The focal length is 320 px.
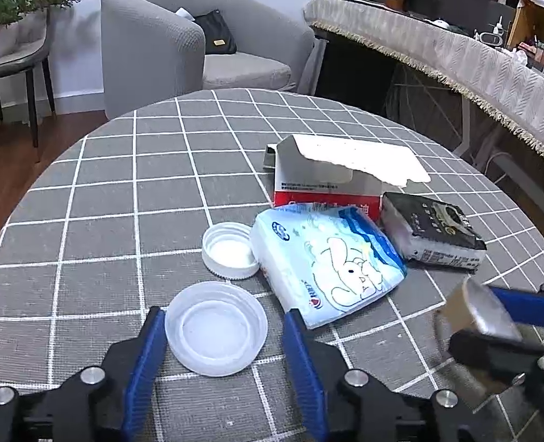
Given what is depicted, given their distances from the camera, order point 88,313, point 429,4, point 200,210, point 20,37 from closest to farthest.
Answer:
point 88,313 → point 200,210 → point 20,37 → point 429,4

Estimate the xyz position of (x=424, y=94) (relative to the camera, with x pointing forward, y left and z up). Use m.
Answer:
(1.399, -0.789, 0.634)

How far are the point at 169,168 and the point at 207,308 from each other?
0.386ft

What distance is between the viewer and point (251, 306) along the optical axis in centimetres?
12.9

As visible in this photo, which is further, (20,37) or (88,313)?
(20,37)

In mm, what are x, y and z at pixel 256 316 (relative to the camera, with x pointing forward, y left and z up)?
(127, 6, -39)

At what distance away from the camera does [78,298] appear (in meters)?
0.120

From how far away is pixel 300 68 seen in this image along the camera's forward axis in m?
1.183

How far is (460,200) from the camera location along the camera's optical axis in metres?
0.272

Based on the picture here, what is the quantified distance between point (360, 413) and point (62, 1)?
1460 mm

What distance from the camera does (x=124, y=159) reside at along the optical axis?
0.674 feet

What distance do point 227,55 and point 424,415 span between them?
50.50 inches

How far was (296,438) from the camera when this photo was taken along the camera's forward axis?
0.099 meters

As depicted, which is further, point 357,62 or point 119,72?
point 357,62

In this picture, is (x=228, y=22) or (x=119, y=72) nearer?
(x=119, y=72)

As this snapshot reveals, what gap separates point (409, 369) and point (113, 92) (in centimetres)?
116.2

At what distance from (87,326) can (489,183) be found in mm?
427

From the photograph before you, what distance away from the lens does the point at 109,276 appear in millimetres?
133

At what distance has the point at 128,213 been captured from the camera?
0.166 m

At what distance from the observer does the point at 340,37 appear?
4.338 feet

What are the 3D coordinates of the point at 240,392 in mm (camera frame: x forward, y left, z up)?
(109, 10, -65)

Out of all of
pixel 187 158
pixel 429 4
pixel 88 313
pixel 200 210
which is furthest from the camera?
pixel 429 4

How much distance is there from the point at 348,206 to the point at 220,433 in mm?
136
